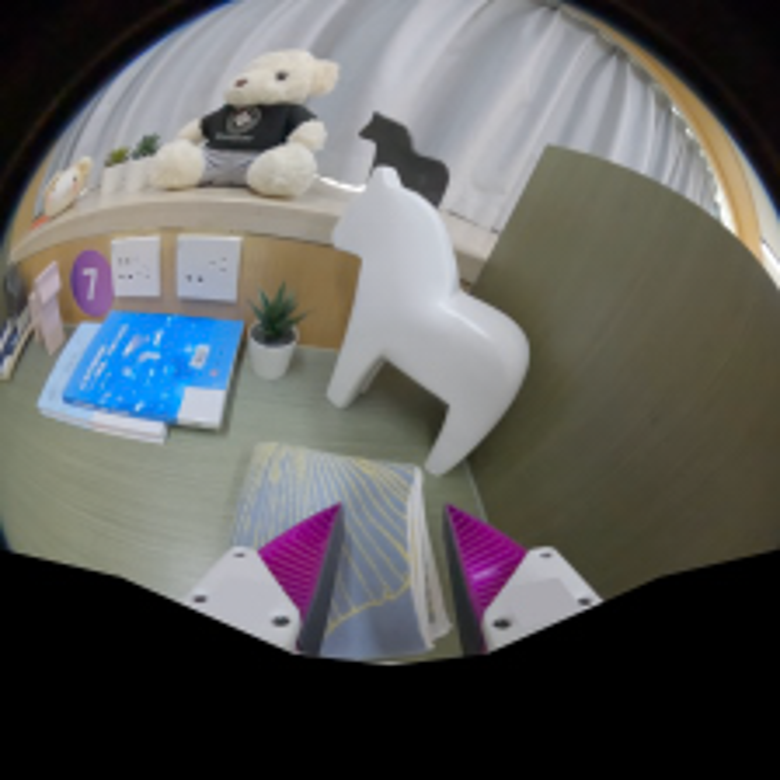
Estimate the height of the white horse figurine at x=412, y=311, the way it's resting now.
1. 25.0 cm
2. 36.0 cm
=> 1. 25.0 cm
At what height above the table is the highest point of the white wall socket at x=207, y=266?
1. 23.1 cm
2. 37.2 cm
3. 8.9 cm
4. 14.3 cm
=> 4. 14.3 cm
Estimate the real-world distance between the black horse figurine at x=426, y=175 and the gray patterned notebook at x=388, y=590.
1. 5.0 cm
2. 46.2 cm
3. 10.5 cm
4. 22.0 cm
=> 2. 46.2 cm
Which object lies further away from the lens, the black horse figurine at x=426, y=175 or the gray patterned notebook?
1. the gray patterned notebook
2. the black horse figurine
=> 2. the black horse figurine
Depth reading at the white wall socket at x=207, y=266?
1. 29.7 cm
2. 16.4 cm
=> 1. 29.7 cm
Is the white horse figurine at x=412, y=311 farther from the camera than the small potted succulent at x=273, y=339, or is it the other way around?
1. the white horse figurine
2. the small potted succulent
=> 2. the small potted succulent
